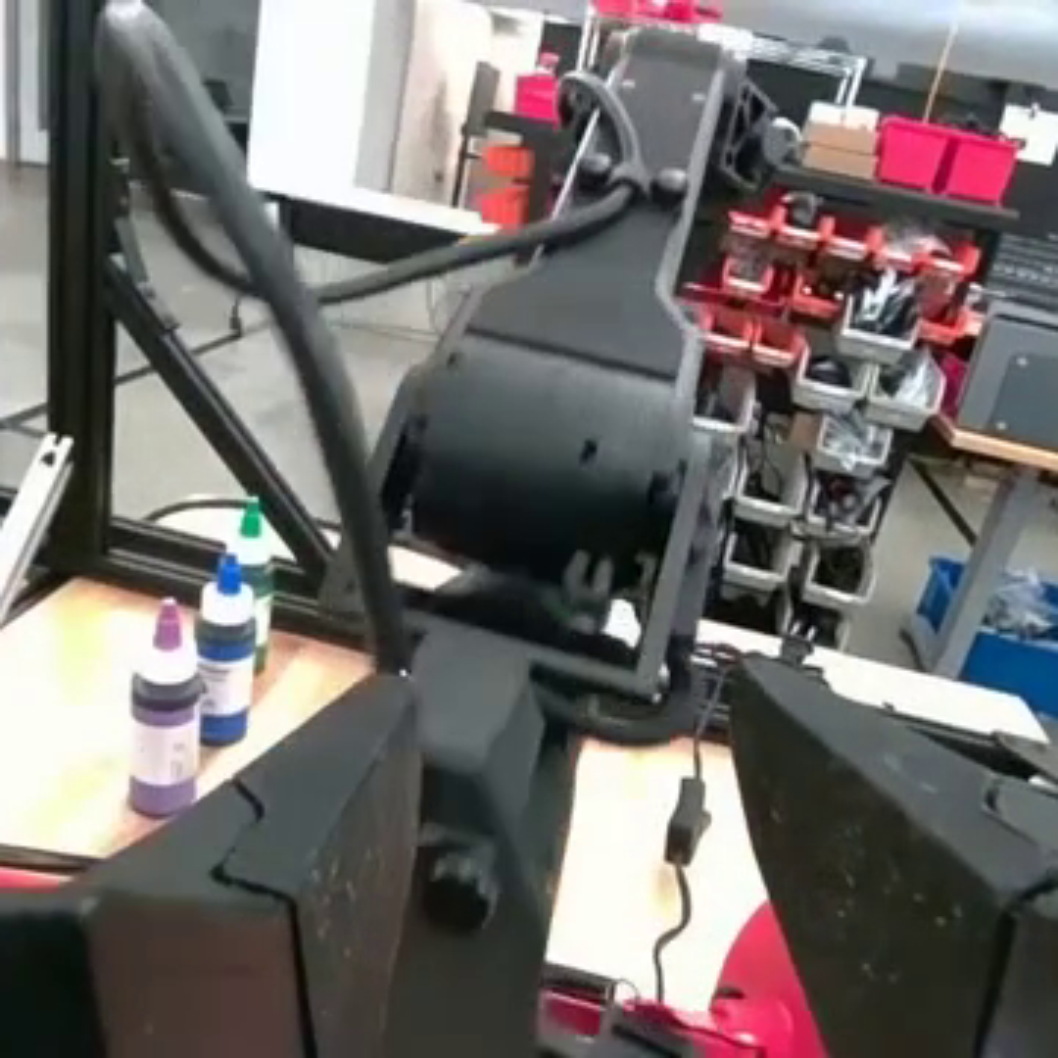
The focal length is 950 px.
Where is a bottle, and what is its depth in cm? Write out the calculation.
Location: (224, 630)
Edge pixels: (226, 556), (226, 745)
Span in pixels = 745 - 556 = 189 px
Physical span ≈ 11.5 cm
Depth = focal length · physical span / span in pixels = 950 · 11.5 / 189 = 57.8 cm
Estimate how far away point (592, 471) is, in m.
0.213
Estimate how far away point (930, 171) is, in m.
2.087
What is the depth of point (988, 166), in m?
2.060
